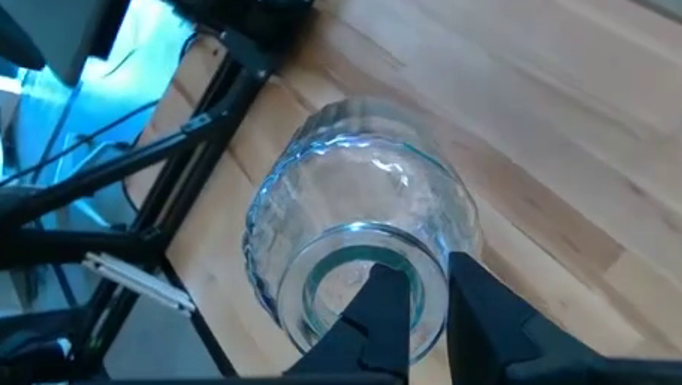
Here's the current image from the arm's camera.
Is it the case that the spot at pixel (622, 312) is closer to the camera than the spot at pixel (210, 354)?
A) No
B) Yes
B
Is it the case that the spot at pixel (371, 309) is closer to the camera than the spot at pixel (278, 119)?
A) No
B) Yes
B
Is it the case that the spot at pixel (510, 159) is closer to the camera than the spot at pixel (654, 268)?
A) Yes
B) No
B
How far is the spot at pixel (658, 123) from me, looking through this camera?
A) 0.749 meters
B) 0.359 meters
B
